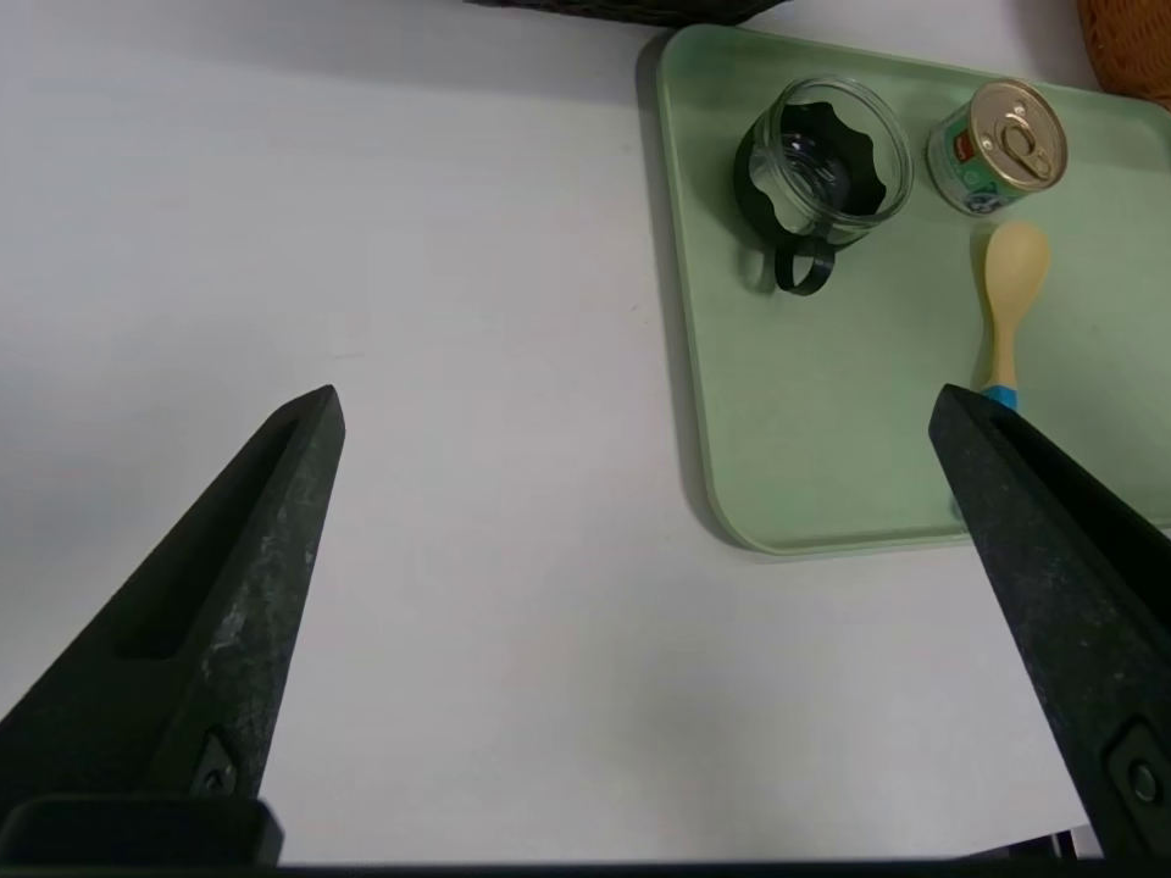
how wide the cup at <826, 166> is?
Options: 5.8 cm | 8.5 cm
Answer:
8.5 cm
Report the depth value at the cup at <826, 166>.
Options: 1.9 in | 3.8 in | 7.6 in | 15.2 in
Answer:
15.2 in
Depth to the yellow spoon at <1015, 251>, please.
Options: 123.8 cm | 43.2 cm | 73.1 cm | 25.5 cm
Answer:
43.2 cm
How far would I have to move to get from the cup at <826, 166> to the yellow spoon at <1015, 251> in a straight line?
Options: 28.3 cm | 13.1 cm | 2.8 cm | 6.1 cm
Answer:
13.1 cm
